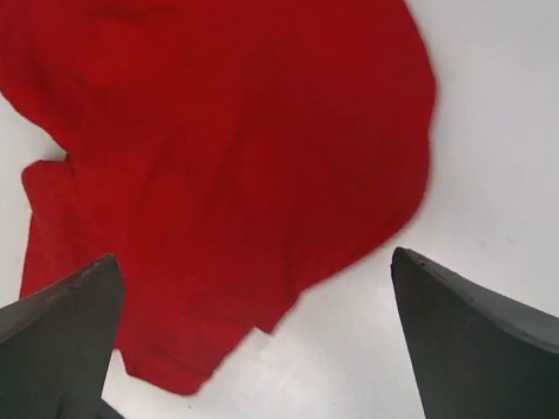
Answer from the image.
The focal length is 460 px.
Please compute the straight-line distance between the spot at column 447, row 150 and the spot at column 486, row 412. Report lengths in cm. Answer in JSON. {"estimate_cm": 23.9}
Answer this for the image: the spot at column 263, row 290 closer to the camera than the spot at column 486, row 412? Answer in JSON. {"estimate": false}
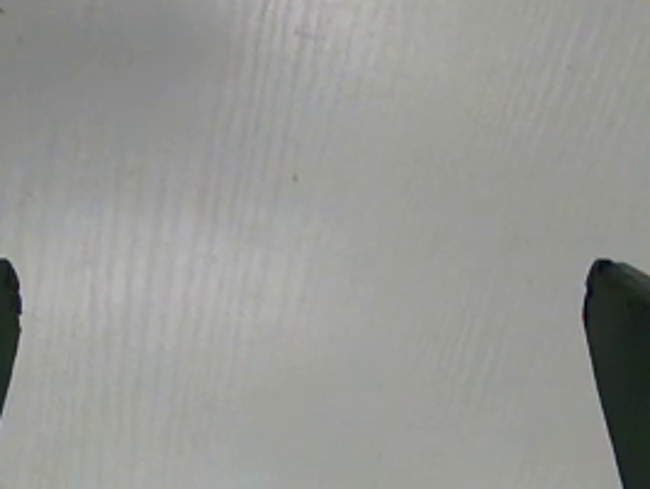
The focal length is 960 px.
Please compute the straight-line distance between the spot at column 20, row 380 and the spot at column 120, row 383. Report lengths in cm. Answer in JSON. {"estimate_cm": 2.6}
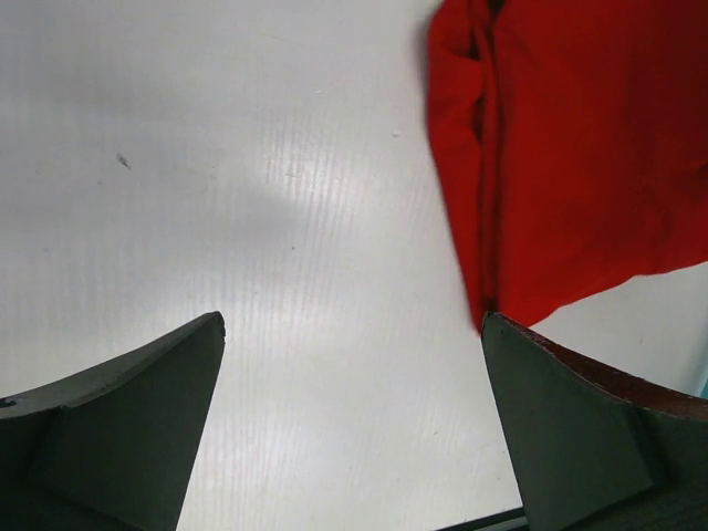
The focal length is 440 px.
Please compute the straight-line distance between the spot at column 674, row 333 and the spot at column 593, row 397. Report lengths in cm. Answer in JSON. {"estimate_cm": 42.9}
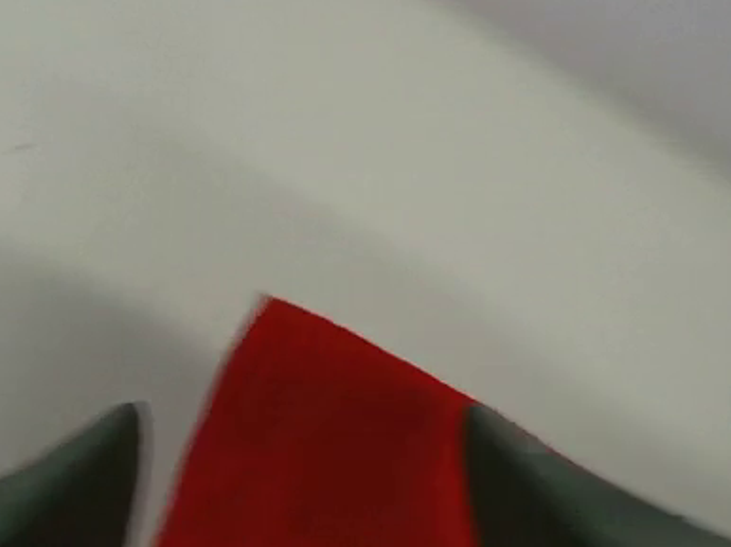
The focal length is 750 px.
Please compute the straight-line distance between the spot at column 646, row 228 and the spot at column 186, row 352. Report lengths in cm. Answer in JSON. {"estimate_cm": 34.0}
